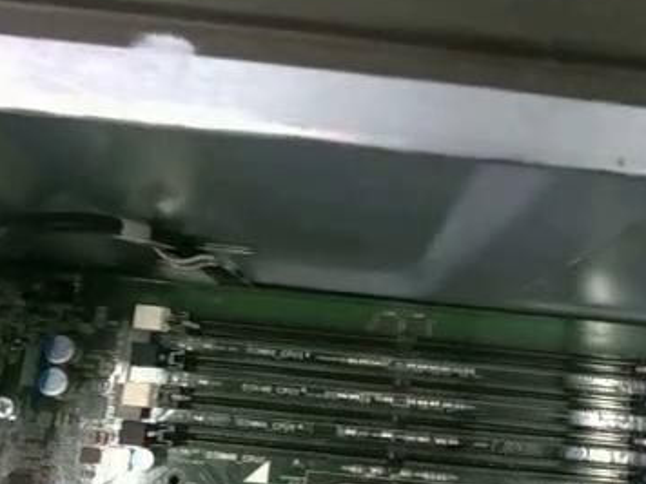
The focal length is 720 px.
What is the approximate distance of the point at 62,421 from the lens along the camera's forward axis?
0.673 ft

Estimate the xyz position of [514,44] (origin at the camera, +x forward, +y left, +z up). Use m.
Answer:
(0.065, -0.017, 0.018)

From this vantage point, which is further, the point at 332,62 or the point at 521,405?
the point at 521,405

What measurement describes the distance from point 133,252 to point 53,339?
38 mm

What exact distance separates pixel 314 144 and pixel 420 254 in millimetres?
95

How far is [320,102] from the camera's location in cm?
6.5

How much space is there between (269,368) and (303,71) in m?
0.15

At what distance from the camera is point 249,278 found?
0.20m

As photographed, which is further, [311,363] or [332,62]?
[311,363]

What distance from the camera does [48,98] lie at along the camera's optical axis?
6.5 centimetres

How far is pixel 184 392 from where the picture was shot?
204 millimetres

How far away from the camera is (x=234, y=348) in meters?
0.21

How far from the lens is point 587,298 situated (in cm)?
17.9

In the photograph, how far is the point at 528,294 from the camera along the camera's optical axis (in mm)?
183

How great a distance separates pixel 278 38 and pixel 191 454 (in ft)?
0.53

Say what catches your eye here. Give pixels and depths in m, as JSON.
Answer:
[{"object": "case wall", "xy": [325, 100], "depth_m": 0.065}]

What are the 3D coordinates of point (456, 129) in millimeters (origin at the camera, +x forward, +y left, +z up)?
(65, -12, 10)

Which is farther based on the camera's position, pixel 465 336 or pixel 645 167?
pixel 465 336
